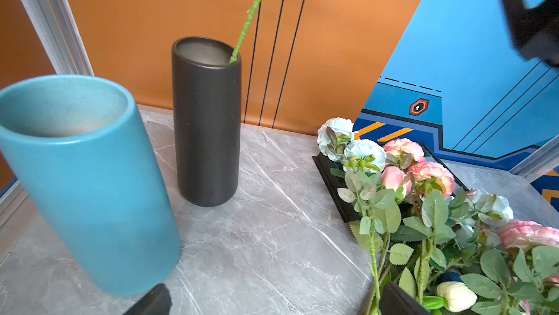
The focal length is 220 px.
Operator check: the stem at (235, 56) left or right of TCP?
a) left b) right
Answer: a
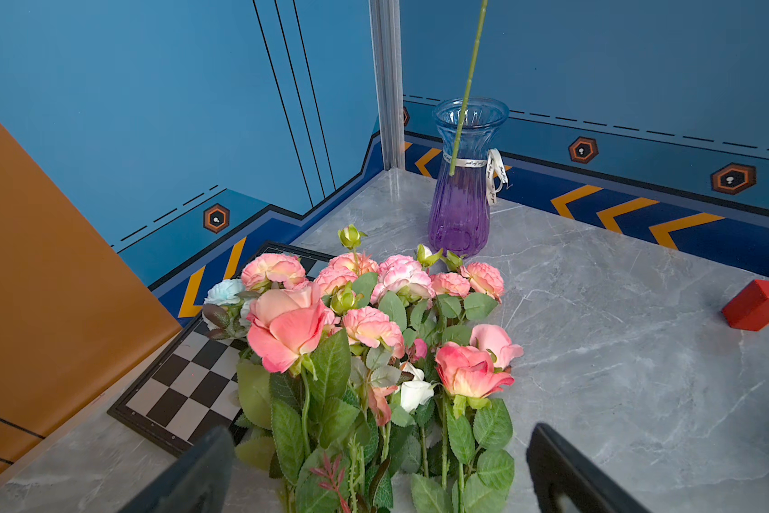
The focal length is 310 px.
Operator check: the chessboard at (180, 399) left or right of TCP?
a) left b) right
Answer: a
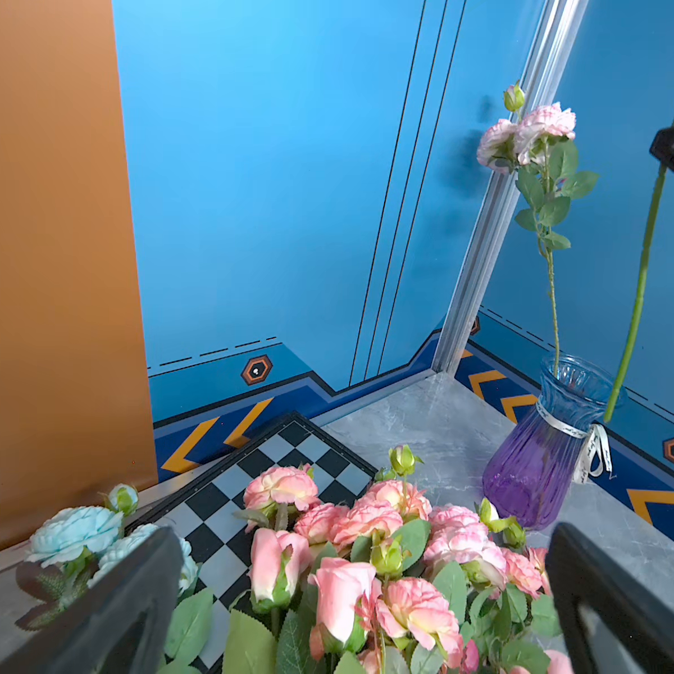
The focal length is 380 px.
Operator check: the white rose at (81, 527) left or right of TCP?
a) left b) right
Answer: a
